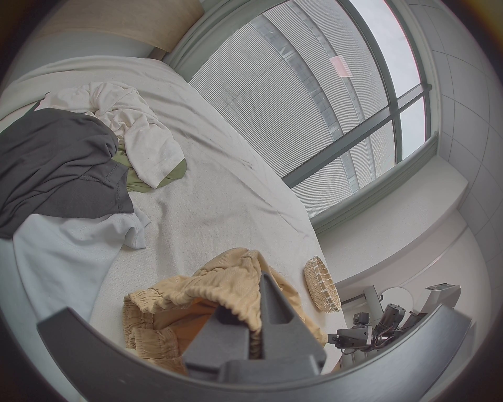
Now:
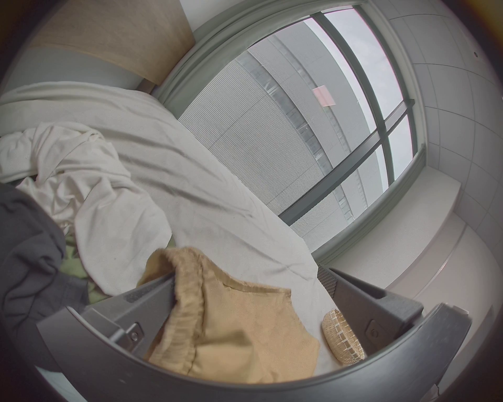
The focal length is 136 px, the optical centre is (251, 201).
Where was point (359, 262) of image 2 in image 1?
[355, 235]
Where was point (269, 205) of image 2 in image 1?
[274, 167]
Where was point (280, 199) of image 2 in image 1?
[286, 163]
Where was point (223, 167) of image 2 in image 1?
[230, 125]
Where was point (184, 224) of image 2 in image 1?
[193, 156]
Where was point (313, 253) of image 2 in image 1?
[311, 218]
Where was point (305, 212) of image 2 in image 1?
[308, 177]
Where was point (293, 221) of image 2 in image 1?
[295, 184]
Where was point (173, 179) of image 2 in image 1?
[186, 127]
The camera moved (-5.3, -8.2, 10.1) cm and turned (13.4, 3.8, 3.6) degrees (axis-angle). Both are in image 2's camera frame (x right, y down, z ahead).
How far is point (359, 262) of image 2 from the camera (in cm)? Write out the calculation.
Match in image 1: (355, 235)
Lens distortion: too large to triangulate
Depth by eye ≈ 141.6 cm
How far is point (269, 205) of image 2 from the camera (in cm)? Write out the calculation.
Match in image 1: (274, 167)
Lens distortion: small
With the camera's turn undone = (274, 167) rotated by (-13.4, -3.8, -3.6) degrees = (263, 199)
Shift in x = 263 - 269 = -6 px, too small to triangulate
Depth by eye ≈ 136.3 cm
